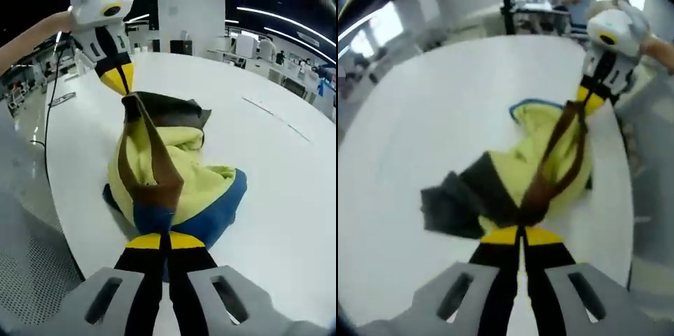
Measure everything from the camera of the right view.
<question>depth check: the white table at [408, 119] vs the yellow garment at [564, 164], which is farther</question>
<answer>The white table</answer>
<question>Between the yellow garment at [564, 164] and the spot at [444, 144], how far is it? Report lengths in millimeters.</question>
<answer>229 millimeters</answer>
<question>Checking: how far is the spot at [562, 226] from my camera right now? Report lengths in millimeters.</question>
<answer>199 millimeters</answer>
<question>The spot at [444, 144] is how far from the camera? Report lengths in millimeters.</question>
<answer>288 millimeters</answer>
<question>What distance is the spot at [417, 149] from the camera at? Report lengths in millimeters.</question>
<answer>296 millimeters</answer>
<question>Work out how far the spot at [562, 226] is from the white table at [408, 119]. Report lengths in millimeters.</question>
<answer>445 millimeters</answer>
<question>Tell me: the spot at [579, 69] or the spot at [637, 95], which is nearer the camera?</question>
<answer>The spot at [637, 95]</answer>
